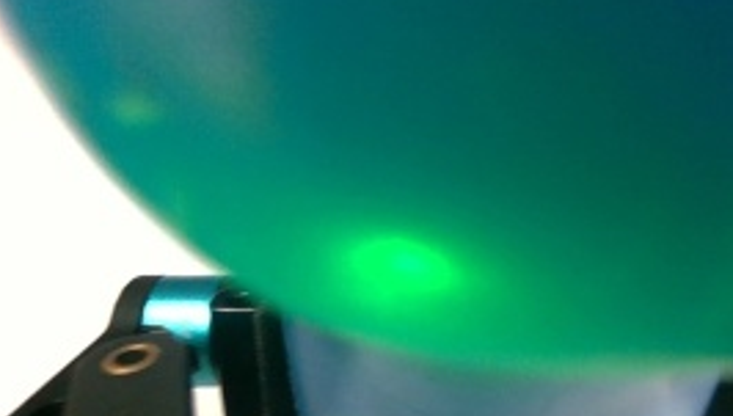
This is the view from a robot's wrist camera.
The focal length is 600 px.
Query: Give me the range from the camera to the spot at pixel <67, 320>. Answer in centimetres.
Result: 19.3
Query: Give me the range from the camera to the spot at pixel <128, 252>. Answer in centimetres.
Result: 20.9
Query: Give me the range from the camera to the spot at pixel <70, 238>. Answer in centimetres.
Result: 21.5
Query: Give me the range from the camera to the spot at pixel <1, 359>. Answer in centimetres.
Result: 18.6
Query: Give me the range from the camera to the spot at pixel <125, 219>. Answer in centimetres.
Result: 21.8
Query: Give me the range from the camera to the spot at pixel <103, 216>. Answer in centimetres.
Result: 22.0
